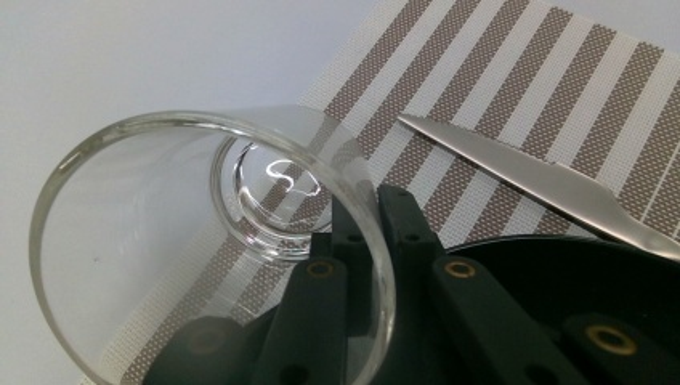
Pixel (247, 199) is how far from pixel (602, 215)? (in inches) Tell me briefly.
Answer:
The segment joining pixel (602, 215) and pixel (247, 199) has a length of 6.2 in.
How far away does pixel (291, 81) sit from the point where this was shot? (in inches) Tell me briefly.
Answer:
The depth of pixel (291, 81) is 7.4 in.
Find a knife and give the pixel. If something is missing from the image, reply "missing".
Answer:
(520, 172)
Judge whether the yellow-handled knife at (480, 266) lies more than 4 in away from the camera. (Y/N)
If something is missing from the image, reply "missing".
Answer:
missing
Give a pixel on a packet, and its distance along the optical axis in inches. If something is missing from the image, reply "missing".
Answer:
missing
